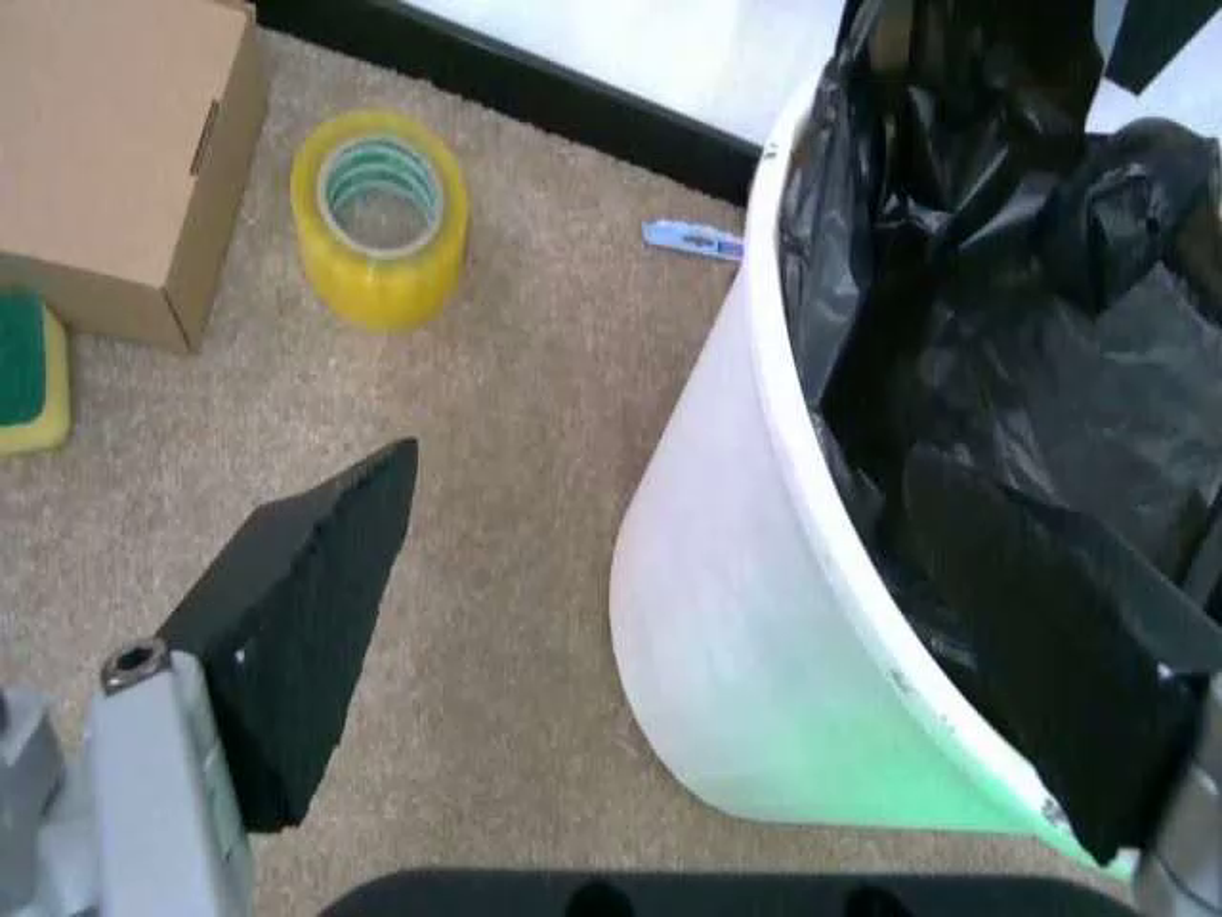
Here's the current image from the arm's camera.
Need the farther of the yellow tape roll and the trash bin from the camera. the yellow tape roll
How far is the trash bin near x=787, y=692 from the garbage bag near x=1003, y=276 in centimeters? roughly 19.1 centimeters
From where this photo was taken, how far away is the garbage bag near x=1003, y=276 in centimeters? roughly 30.1 centimeters
